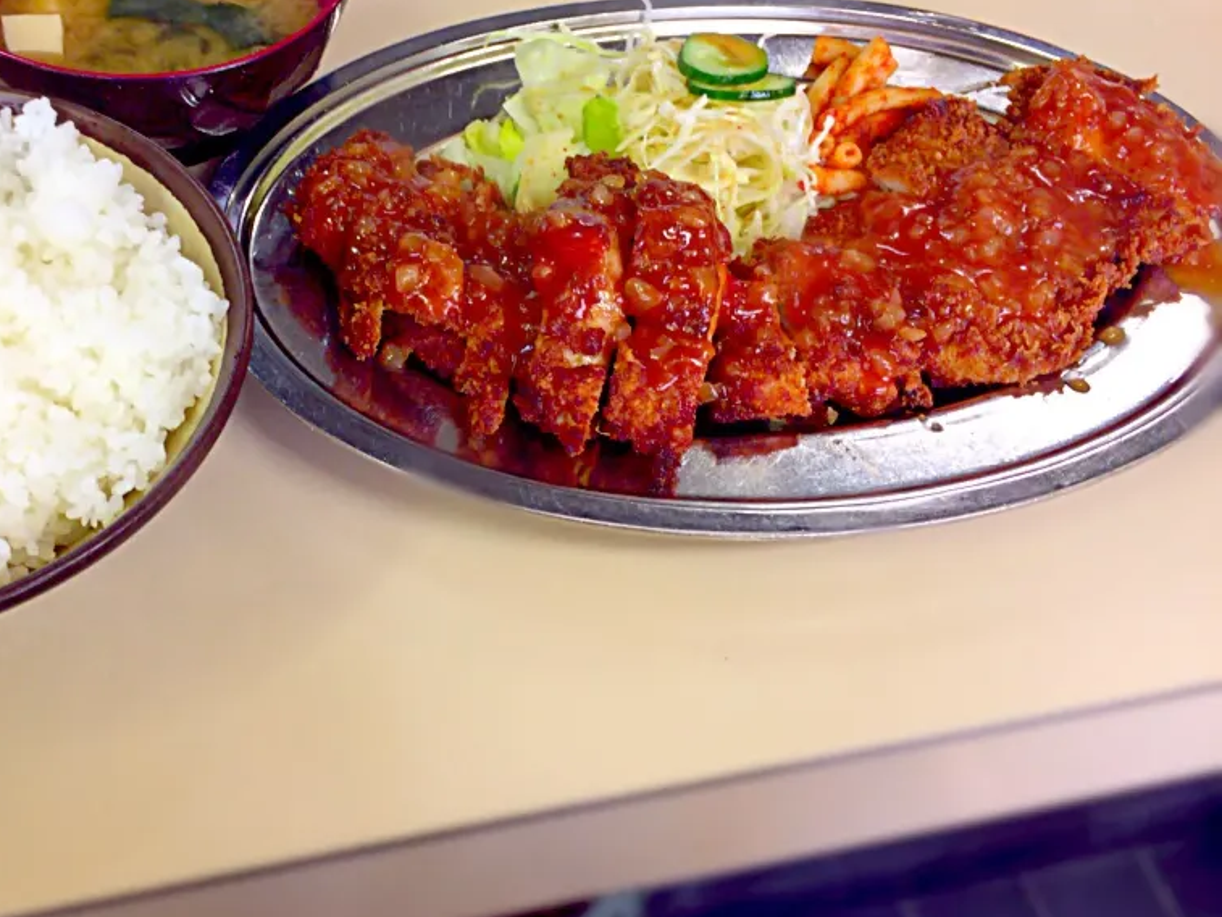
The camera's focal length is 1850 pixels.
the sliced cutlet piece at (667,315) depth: 0.428 meters
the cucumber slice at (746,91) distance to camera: 0.514 meters
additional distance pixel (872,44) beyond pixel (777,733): 0.121 meters
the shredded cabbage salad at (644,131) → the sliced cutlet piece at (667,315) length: 0.097 meters
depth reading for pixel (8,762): 0.392 meters
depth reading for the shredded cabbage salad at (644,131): 0.509 meters
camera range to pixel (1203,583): 0.436 meters
